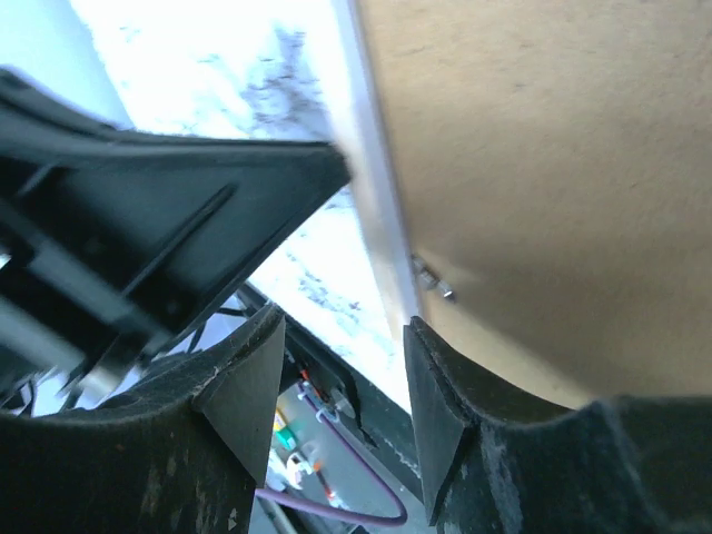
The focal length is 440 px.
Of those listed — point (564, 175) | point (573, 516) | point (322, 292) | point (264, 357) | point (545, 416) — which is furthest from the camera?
point (322, 292)

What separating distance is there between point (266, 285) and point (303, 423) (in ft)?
1.04

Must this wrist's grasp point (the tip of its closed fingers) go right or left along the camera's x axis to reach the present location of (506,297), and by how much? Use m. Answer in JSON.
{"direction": "right", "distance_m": 0.051}

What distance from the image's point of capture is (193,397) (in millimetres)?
79

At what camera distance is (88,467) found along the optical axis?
0.05 meters

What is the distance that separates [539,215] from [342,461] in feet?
1.66

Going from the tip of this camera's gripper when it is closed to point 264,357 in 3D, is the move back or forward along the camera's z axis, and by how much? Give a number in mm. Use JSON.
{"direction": "back", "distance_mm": 28}

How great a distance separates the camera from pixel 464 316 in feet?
0.51

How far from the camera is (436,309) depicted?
0.551ft

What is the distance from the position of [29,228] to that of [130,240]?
0.03 metres

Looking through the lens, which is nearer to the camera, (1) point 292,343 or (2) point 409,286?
(2) point 409,286

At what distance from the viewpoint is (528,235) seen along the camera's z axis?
11.4cm

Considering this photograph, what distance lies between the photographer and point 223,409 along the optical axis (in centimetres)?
8.6

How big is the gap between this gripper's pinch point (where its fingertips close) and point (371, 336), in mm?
113

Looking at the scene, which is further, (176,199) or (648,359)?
(176,199)

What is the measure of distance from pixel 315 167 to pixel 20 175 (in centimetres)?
8.5

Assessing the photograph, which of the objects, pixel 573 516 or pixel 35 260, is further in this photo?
pixel 35 260

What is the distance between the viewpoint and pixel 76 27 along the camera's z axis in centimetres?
44.3

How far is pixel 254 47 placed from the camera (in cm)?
19.1

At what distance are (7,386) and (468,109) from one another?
7.12 inches

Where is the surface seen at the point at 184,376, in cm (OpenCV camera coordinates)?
(-3.7, 2.3, 9.2)

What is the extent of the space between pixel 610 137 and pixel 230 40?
0.594 feet

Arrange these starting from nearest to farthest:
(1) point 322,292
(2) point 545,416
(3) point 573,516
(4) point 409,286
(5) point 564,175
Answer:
(3) point 573,516 < (2) point 545,416 < (5) point 564,175 < (4) point 409,286 < (1) point 322,292

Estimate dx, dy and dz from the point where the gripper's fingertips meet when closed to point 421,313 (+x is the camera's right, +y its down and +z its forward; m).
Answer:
(0.030, -0.002, 0.026)

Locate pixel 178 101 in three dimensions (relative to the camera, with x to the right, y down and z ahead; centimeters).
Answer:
(-13.1, -12.2, 31.4)

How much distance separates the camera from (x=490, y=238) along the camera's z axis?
0.13 metres

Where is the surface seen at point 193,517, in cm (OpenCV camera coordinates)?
(-2.8, 4.2, 7.3)
